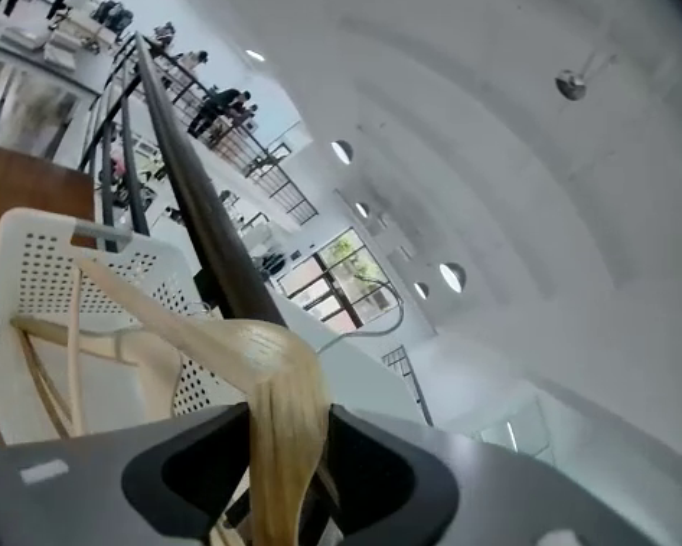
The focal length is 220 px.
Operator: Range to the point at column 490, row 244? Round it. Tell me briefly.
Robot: Depth: 3.9 m.
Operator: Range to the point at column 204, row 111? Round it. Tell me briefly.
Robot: Depth: 3.4 m.
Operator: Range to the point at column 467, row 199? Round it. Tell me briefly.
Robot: Depth: 3.8 m.
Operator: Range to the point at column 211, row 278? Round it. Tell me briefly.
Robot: Depth: 0.3 m.
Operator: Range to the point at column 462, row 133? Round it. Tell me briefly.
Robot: Depth: 3.0 m.
